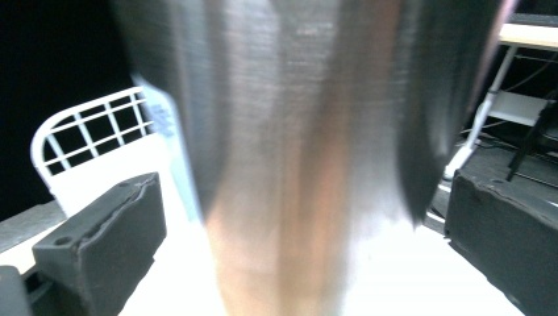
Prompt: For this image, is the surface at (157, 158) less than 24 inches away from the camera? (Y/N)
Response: Y

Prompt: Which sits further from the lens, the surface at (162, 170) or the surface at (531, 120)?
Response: the surface at (531, 120)

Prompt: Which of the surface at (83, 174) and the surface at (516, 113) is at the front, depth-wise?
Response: the surface at (83, 174)

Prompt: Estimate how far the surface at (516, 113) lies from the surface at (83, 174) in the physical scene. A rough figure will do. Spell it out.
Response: sixty-five inches

